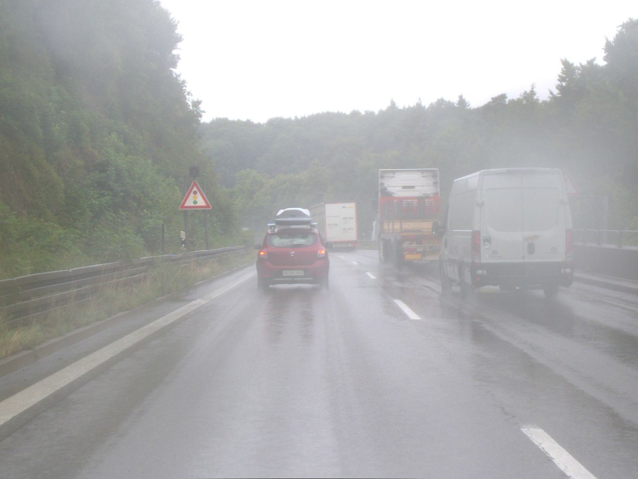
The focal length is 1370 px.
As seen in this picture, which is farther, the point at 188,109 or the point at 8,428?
the point at 188,109

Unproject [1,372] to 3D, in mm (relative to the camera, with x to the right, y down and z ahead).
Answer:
(-3032, 1263, 13034)

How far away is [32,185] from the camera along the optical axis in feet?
143

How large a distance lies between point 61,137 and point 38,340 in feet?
105

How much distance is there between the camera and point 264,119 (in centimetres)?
4918

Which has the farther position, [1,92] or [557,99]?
[557,99]

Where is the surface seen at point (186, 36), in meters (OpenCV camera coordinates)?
(-4.73, -7.22, 48.78)

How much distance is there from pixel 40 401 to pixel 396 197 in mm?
45146

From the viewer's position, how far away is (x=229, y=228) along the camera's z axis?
4926 cm

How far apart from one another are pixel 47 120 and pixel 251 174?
25.9ft

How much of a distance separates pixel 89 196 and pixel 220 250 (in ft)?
16.6

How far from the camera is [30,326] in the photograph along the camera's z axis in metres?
15.9

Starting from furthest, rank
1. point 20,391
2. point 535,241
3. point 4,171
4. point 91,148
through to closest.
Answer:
point 91,148 > point 4,171 > point 535,241 > point 20,391

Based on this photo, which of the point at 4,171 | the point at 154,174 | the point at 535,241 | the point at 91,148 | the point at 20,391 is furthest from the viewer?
the point at 91,148

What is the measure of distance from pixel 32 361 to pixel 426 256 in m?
29.3

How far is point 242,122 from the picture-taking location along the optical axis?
161ft

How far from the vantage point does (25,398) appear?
11.7 metres

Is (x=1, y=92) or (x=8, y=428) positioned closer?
(x=8, y=428)

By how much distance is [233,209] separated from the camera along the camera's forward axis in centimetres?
4924

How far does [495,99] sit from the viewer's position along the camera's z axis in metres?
50.7

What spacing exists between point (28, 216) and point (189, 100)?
13.0m

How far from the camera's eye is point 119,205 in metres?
50.8

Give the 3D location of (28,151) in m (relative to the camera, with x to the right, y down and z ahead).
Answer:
(-9.41, -2.85, 44.23)
